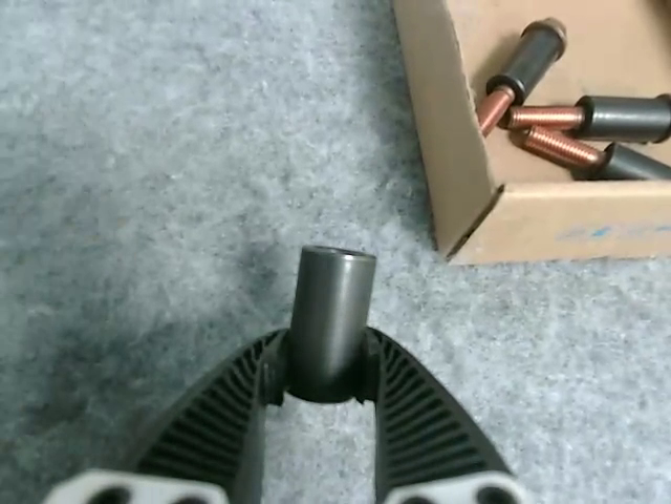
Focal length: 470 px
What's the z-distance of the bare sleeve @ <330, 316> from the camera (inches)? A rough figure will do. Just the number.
4
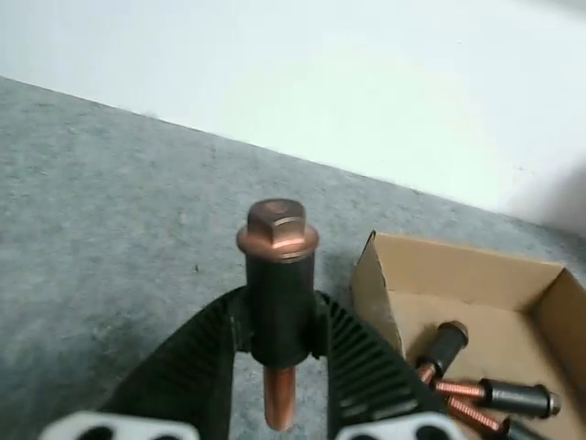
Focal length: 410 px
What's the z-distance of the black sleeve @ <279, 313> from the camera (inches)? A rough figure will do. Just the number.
4
